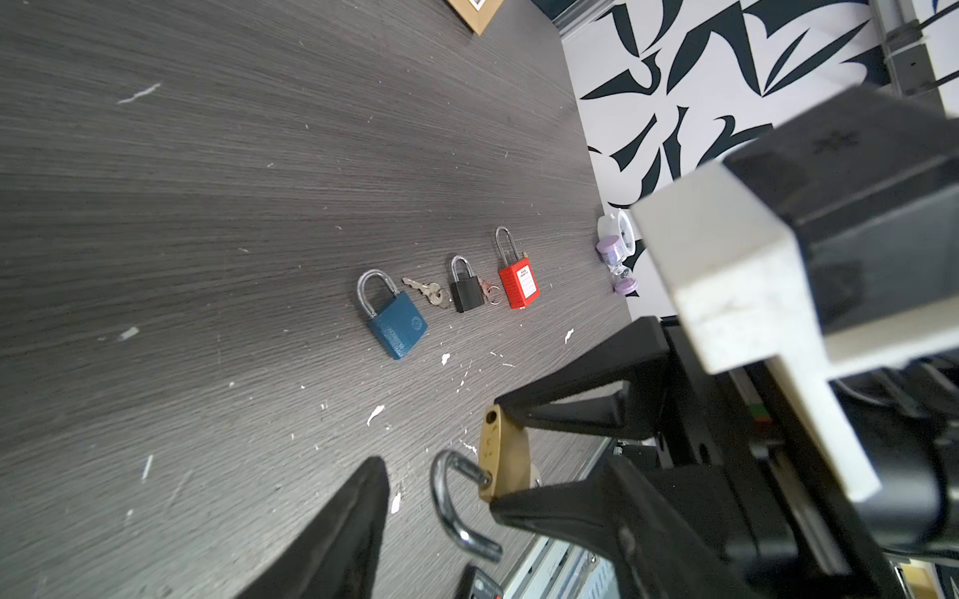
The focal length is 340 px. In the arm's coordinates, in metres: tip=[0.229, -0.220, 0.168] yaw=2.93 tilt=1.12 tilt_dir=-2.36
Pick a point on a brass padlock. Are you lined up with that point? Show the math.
Brass padlock: pixel (504, 438)
Where the gripper would land, going straight down: (281, 457)
Offset right in the image ~ 0.040 m
Offset up in the image ~ 0.010 m
Image right, in the arm's axes = (cos(yaw), sin(yaw)) = (cos(2.93), sin(2.93)) = (-0.978, 0.210)
Image up, in the arm's axes = (-sin(yaw), cos(yaw)) = (-0.210, -0.978)
Move = offset right * image right + offset up * image up = 0.040 * (-0.978, 0.210) + 0.010 * (-0.210, -0.978) = (-0.041, -0.001) m
Goal = tip + move = (0.229, -0.220) + (-0.041, -0.001) = (0.188, -0.221) m
Length of the move = sqrt((-0.041)**2 + (-0.001)**2) = 0.041 m
Lined up (within 0.02 m)? 0.041 >= 0.02, so no
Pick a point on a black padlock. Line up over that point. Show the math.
Black padlock: pixel (467, 292)
Where the gripper would land, going straight down: (281, 457)
Offset right in the image ~ 0.130 m
Offset up in the image ~ 0.128 m
Image right, in the arm's axes = (cos(yaw), sin(yaw)) = (cos(2.93), sin(2.93)) = (-0.978, 0.210)
Image up, in the arm's axes = (-sin(yaw), cos(yaw)) = (-0.210, -0.978)
Move = offset right * image right + offset up * image up = 0.130 * (-0.978, 0.210) + 0.128 * (-0.210, -0.978) = (-0.154, -0.098) m
Goal = tip + move = (0.229, -0.220) + (-0.154, -0.098) = (0.075, -0.318) m
Length of the move = sqrt((-0.154)**2 + (-0.098)**2) = 0.183 m
Already lined up (within 0.02 m)? 0.183 >= 0.02, so no
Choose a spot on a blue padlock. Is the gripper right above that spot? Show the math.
Blue padlock: pixel (397, 325)
Where the gripper would land, going straight down: (281, 457)
Offset right in the image ~ 0.056 m
Offset up in the image ~ 0.081 m
Image right, in the arm's axes = (cos(yaw), sin(yaw)) = (cos(2.93), sin(2.93)) = (-0.978, 0.210)
Image up, in the arm's axes = (-sin(yaw), cos(yaw)) = (-0.210, -0.978)
Move = offset right * image right + offset up * image up = 0.056 * (-0.978, 0.210) + 0.081 * (-0.210, -0.978) = (-0.072, -0.067) m
Goal = tip + move = (0.229, -0.220) + (-0.072, -0.067) = (0.157, -0.287) m
Length of the move = sqrt((-0.072)**2 + (-0.067)**2) = 0.098 m
Lined up (within 0.02 m)? 0.098 >= 0.02, so no
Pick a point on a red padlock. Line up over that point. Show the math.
Red padlock: pixel (517, 277)
Where the gripper would land, going straight down: (281, 457)
Offset right in the image ~ 0.196 m
Offset up in the image ~ 0.160 m
Image right, in the arm's axes = (cos(yaw), sin(yaw)) = (cos(2.93), sin(2.93)) = (-0.978, 0.210)
Image up, in the arm's axes = (-sin(yaw), cos(yaw)) = (-0.210, -0.978)
Move = offset right * image right + offset up * image up = 0.196 * (-0.978, 0.210) + 0.160 * (-0.210, -0.978) = (-0.225, -0.115) m
Goal = tip + move = (0.229, -0.220) + (-0.225, -0.115) = (0.004, -0.335) m
Length of the move = sqrt((-0.225)**2 + (-0.115)**2) = 0.253 m
Already lined up (within 0.02 m)? 0.253 >= 0.02, so no
